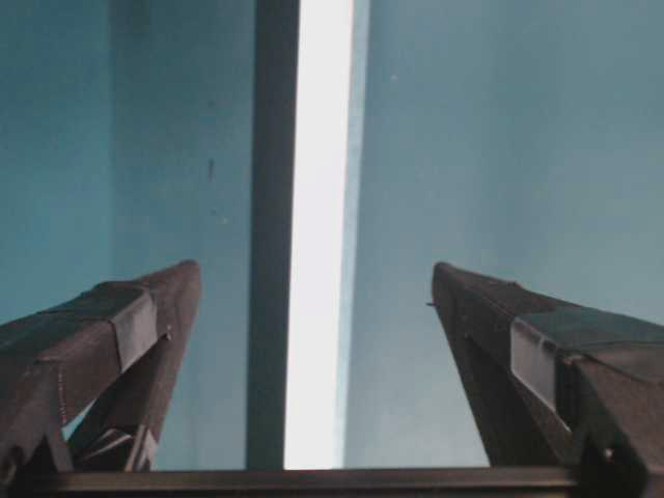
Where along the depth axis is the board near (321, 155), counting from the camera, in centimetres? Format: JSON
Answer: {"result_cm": 23.5}
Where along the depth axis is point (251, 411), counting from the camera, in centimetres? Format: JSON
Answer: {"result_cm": 24.8}
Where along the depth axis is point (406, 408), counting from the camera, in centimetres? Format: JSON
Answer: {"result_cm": 25.0}
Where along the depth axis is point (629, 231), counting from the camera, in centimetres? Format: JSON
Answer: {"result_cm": 24.2}
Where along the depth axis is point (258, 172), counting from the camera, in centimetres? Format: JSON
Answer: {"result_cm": 23.5}
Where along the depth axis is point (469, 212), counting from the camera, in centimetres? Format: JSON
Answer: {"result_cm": 24.0}
